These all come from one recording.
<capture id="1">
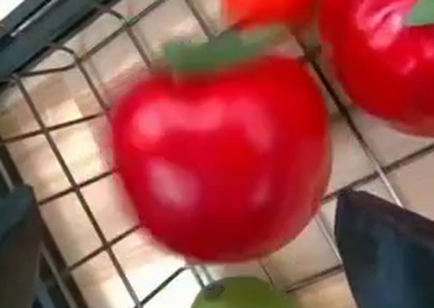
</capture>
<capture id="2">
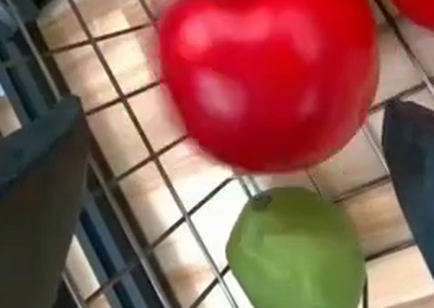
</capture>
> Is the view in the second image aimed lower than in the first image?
Yes.
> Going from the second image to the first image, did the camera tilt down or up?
Up.
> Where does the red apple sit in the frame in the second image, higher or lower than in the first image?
Higher.
